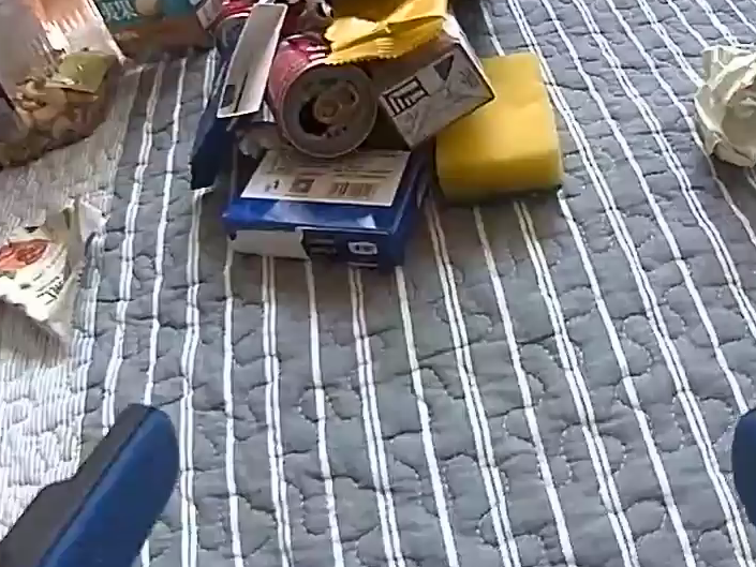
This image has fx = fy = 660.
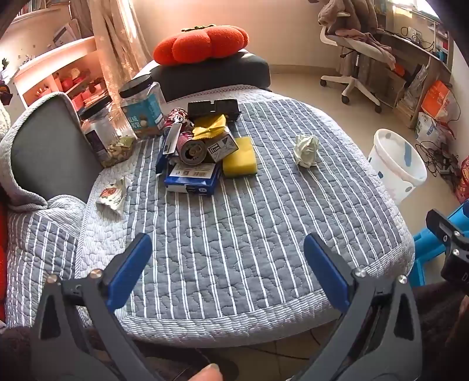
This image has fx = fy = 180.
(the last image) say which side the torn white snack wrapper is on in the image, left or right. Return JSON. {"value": "right"}
